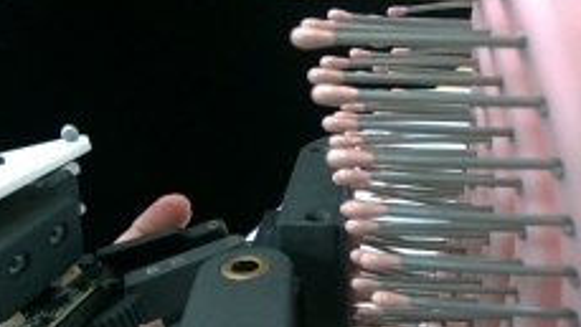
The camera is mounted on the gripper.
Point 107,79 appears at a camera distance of 45 inches.
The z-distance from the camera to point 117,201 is 47 inches.
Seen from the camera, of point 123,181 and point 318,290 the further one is point 123,181.
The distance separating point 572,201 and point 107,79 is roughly 46 inches.
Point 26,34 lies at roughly 43 inches from the camera.
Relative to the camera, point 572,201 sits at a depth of 2 inches.
